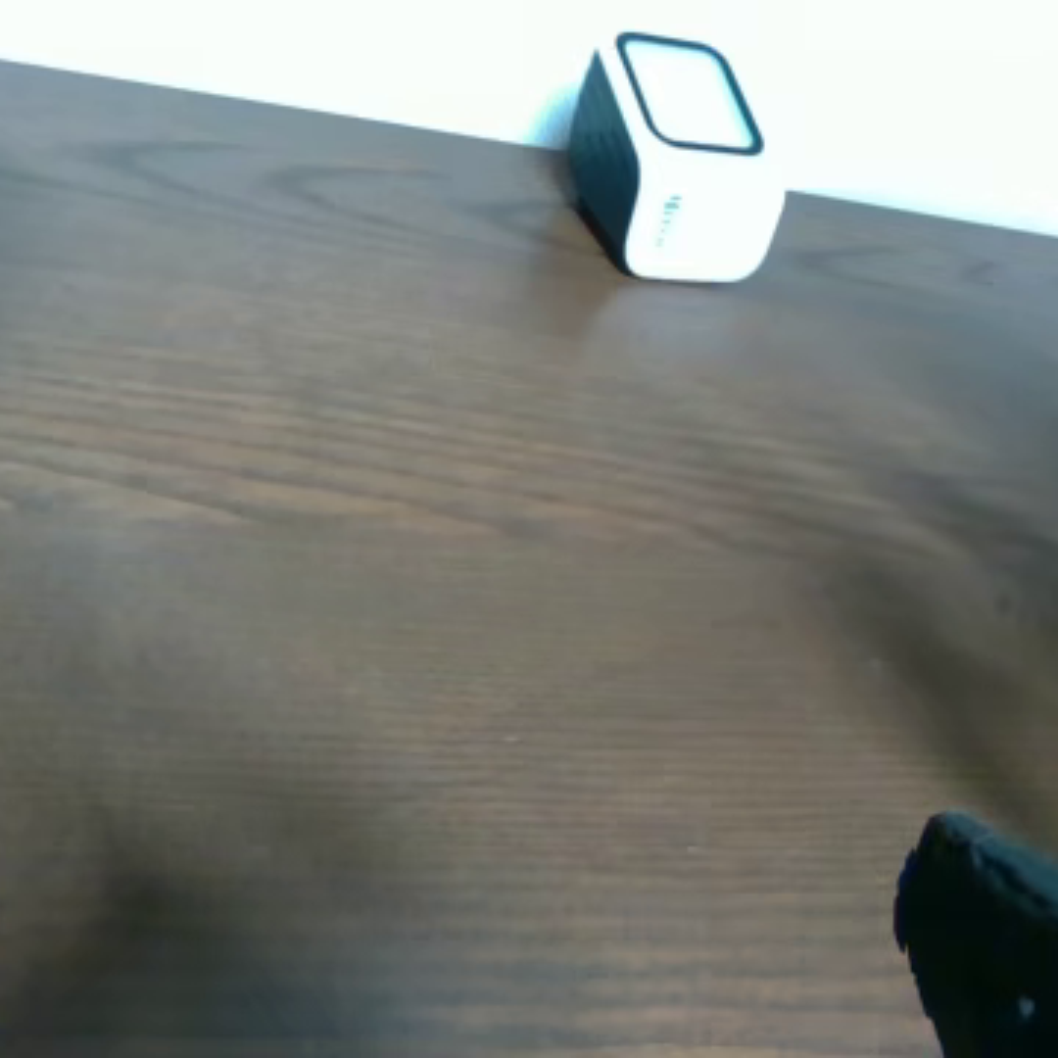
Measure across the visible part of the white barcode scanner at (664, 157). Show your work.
Actual size ≈ 10.8 cm
Edges: (571, 157), (765, 157)
Size in pixels = 765 - 571 = 194 px
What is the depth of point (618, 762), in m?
0.284
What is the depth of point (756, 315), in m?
0.505
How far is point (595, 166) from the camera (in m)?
0.521
